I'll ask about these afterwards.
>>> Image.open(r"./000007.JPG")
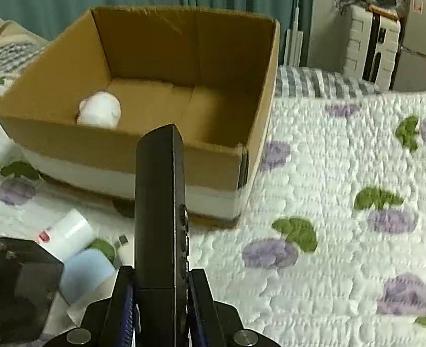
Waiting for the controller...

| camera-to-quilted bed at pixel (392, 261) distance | 8.2 inches |
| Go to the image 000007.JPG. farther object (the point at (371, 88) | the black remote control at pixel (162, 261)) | The point at (371, 88) |
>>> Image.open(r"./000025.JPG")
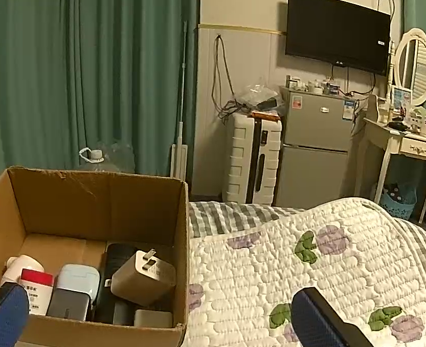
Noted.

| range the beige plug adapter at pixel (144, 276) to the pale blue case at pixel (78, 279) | 3.5 inches |
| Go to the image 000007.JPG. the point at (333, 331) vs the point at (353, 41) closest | The point at (333, 331) |
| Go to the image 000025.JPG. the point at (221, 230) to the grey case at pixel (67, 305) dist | 9.2 inches |
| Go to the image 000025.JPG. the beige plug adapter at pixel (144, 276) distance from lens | 11.2 inches |
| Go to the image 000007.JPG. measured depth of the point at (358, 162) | 11.9 inches |
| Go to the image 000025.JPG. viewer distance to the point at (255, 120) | 65.1 inches |
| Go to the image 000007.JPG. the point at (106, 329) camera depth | 2.9 inches |
